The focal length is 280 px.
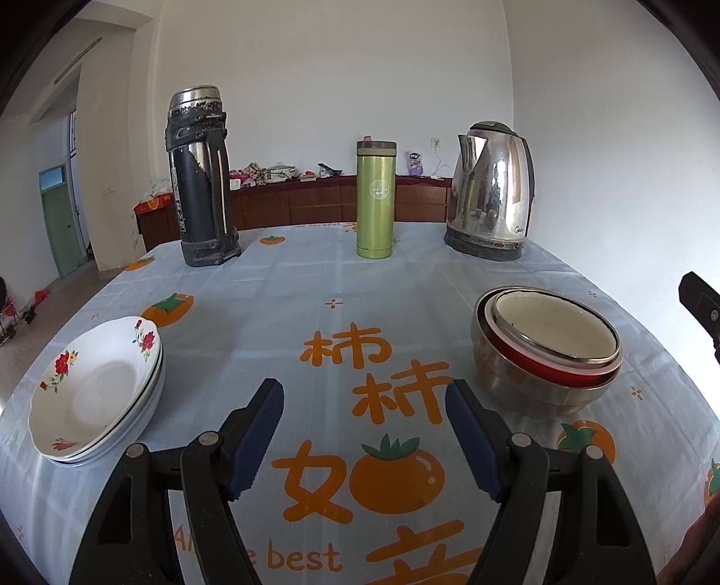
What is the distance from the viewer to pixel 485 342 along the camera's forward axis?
16.5cm

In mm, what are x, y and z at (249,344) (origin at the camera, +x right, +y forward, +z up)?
(-111, 254, -34)

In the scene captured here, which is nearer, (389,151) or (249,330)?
(249,330)

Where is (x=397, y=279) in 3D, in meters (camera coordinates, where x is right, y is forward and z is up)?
(0.047, 0.371, 0.042)

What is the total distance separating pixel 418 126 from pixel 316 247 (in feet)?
7.244

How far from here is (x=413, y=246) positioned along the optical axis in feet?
1.596

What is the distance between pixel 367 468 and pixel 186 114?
1.733 feet

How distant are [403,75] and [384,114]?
0.443m

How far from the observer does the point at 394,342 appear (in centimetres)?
25.7

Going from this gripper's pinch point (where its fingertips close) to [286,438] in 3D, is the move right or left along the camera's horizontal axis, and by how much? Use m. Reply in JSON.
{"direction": "left", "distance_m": 0.052}

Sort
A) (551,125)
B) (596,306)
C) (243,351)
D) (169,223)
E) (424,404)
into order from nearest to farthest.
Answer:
(424,404), (243,351), (596,306), (551,125), (169,223)

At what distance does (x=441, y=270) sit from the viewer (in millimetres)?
395

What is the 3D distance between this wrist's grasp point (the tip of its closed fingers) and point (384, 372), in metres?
0.096

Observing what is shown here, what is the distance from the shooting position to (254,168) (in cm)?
212.2

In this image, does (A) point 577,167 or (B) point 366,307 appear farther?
(A) point 577,167

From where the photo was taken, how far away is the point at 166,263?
1.536ft

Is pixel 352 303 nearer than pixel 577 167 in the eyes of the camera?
Yes

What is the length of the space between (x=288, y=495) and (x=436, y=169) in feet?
8.486

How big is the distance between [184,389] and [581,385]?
0.963 ft

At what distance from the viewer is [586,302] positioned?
1.041 feet

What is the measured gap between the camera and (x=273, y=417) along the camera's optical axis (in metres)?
0.101

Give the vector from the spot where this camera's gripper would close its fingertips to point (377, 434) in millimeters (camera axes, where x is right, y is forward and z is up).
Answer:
(10, 42, -48)

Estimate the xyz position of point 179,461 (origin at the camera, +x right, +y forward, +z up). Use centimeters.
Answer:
(-5.7, 6.2, -4.7)

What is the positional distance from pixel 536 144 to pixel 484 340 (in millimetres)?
2516

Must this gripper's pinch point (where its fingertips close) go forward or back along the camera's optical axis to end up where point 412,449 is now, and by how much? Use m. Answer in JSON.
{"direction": "forward", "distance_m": 0.030}

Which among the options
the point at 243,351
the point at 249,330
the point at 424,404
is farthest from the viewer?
the point at 249,330

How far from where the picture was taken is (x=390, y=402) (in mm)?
196
